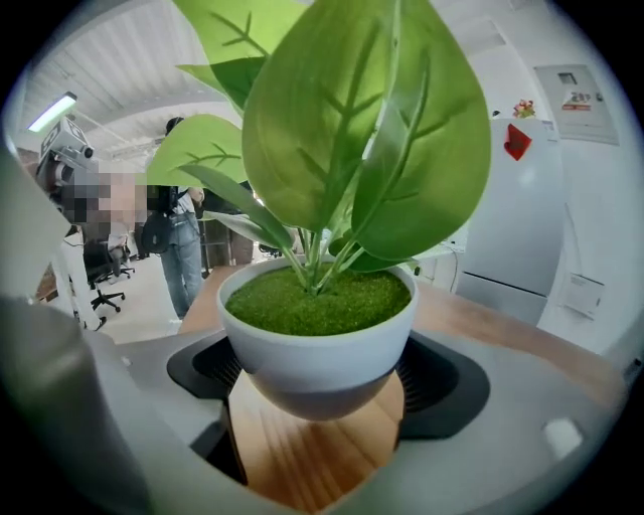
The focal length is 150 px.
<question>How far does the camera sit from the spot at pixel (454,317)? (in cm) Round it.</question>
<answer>~23 cm.</answer>
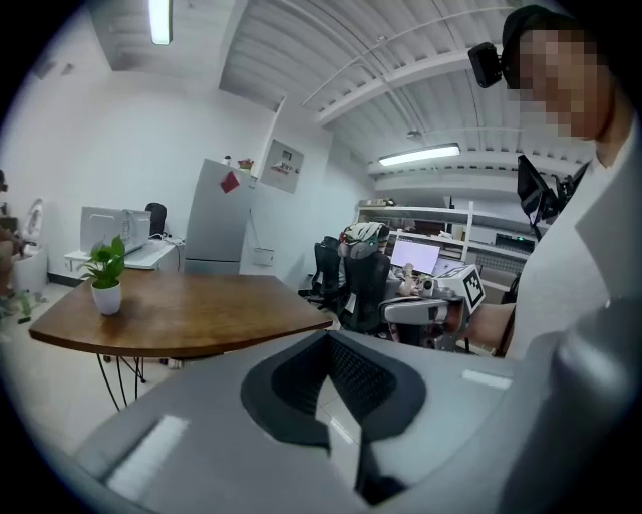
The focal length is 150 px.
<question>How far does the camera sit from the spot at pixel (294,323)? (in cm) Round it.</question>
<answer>~51 cm.</answer>
